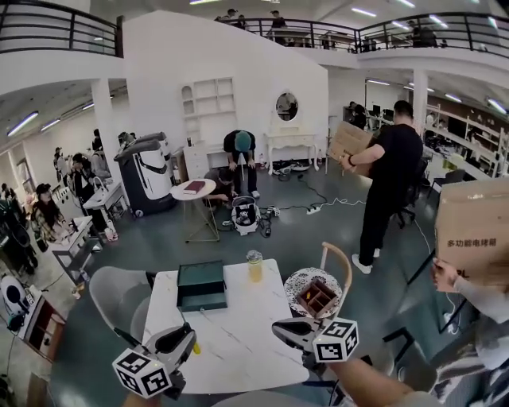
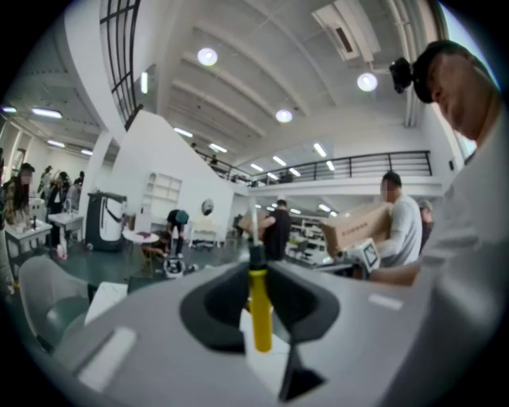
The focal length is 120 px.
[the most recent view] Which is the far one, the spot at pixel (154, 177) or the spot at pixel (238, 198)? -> The spot at pixel (238, 198)
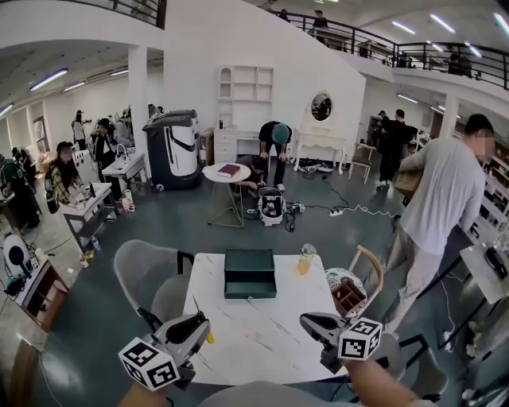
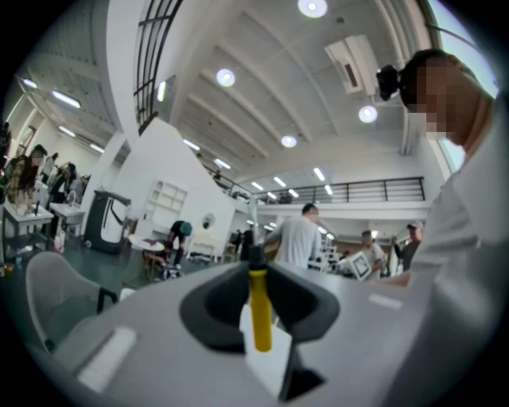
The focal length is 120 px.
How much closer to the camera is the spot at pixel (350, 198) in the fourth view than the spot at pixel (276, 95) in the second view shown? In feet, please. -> 1.8 feet
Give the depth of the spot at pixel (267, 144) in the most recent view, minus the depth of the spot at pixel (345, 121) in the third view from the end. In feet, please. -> 9.7 feet
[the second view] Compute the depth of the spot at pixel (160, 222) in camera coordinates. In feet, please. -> 8.1 feet
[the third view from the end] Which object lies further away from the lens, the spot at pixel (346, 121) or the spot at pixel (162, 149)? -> The spot at pixel (346, 121)
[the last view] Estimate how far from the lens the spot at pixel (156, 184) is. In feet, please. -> 8.7 feet
